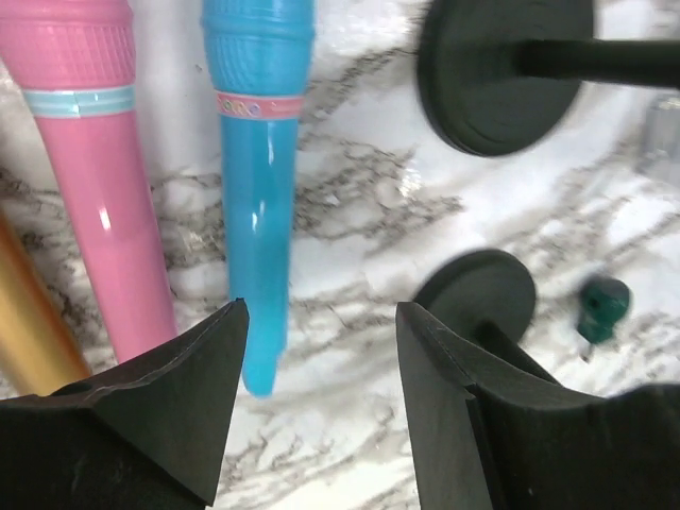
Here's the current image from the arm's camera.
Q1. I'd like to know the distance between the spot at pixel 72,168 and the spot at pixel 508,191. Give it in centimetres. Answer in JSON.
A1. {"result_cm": 24.5}

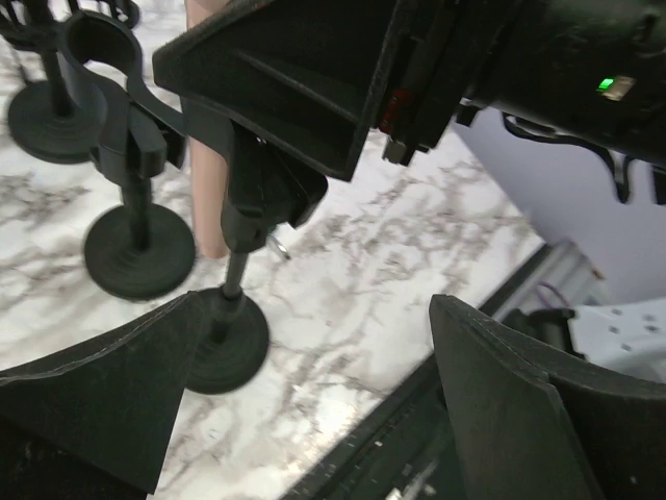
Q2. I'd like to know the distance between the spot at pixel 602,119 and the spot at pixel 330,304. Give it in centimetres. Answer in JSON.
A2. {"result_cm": 39.1}

